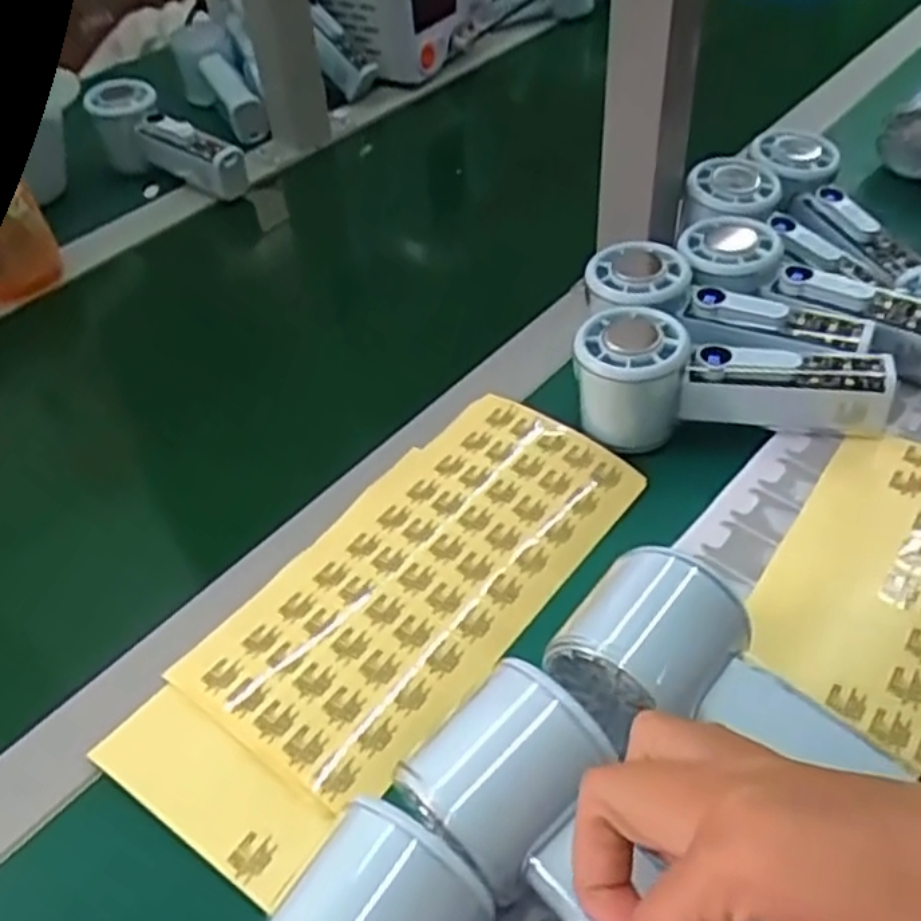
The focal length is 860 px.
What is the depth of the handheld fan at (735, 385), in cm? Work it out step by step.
Edges: (576, 379), (897, 379)
True size ≈ 16.5 cm
Apparent size = 897 - 576 = 321 px
Distance from the camera = focal length * true size / apparent size = 860 * 16.5 / 321 = 44.2 cm
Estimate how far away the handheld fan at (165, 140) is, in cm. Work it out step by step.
Edges: (85, 92), (235, 200)
True size ≈ 15.1 cm
Apparent size = sqrt((235 - 85)^2 + (200 - 92)^2) = 185 px
Distance from the camera = focal length * true size / apparent size = 860 * 15.1 / 185 = 70.2 cm
